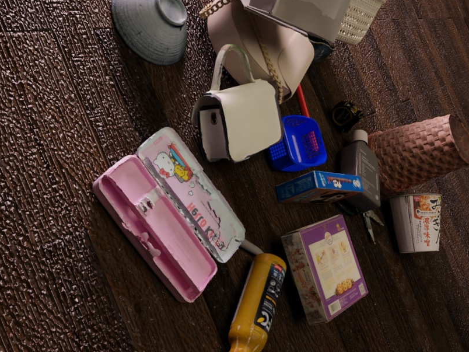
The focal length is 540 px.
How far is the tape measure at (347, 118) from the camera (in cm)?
115.2
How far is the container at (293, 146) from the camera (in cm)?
96.2
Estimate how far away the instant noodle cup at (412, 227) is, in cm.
119.8
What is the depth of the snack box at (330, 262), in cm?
88.8
